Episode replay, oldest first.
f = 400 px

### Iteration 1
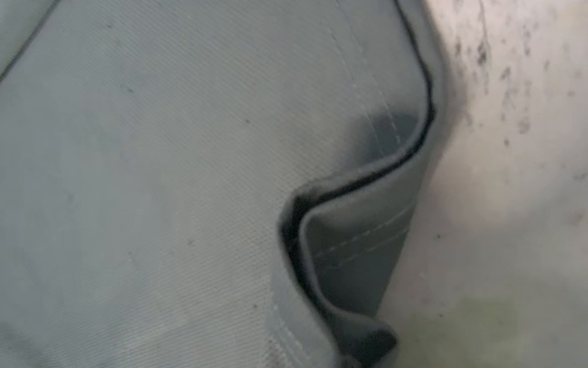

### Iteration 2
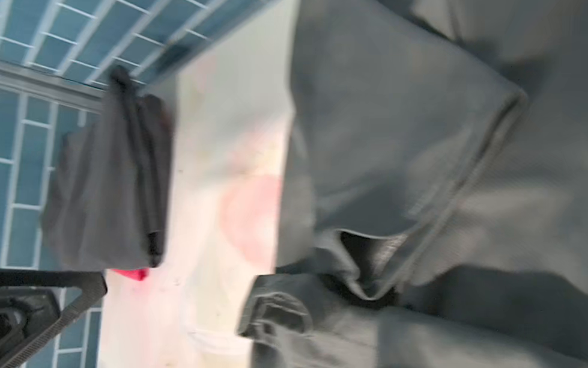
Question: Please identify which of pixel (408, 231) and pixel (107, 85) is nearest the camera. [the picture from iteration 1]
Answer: Pixel (408, 231).

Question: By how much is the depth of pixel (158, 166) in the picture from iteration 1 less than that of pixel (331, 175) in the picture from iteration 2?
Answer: 13.0 cm.

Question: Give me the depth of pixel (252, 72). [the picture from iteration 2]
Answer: 40.4 cm.

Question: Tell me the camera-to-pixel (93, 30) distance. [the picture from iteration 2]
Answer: 56.5 cm.

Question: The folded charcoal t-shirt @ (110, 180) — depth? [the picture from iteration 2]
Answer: 53.3 cm.

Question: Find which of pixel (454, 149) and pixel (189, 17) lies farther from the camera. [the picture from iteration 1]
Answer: Pixel (189, 17).

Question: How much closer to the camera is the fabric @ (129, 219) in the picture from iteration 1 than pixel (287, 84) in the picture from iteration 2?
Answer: 16.7 cm.

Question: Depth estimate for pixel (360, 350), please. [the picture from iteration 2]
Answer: 21.2 cm.

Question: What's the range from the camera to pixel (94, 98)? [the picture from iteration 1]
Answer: 17.5 cm.

